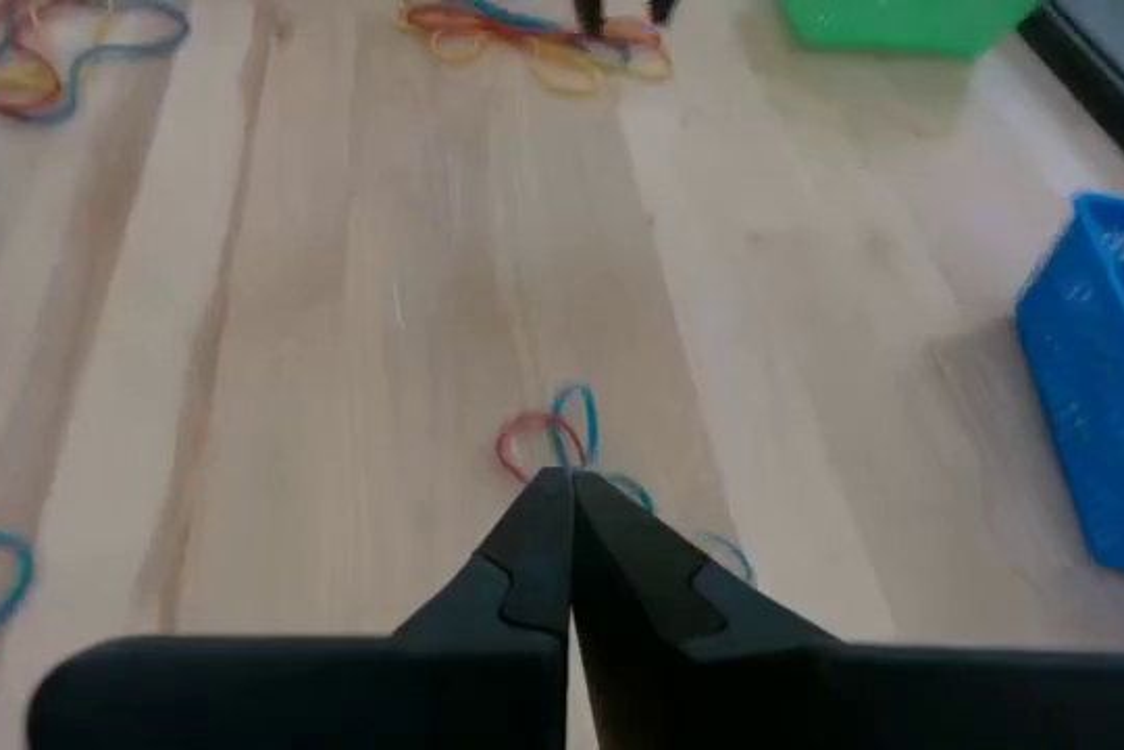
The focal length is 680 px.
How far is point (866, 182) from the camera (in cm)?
35.4
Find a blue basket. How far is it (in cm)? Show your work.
Pixel: (1097, 298)
Endpoints: (1095, 194), (1095, 557)
Span in pixels = 557 - 194 = 363 px
Real span ≈ 14.4 cm
Distance from the camera = focal length * real span / span in pixels = 680 * 14.4 / 363 = 27.0 cm
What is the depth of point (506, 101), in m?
0.362
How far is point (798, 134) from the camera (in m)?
0.371
